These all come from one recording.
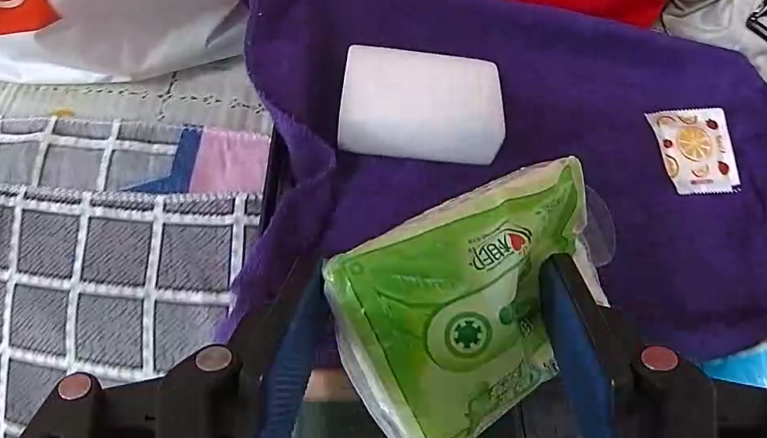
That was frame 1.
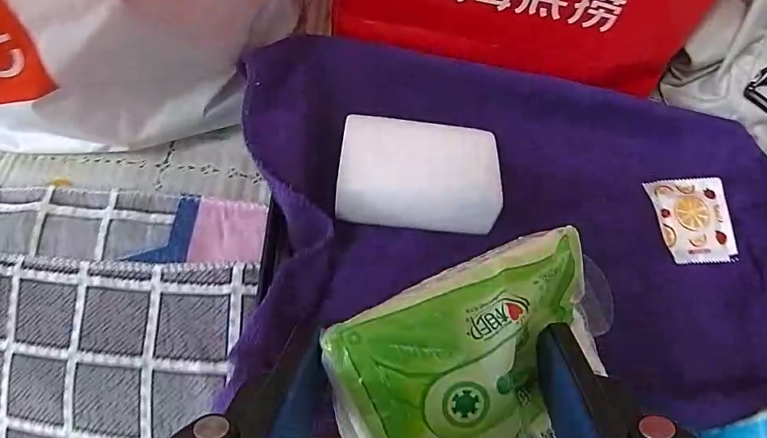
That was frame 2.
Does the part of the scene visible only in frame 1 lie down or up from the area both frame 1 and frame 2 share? down
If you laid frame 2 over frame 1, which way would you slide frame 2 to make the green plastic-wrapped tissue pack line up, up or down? up
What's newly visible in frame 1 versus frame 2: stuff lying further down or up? down
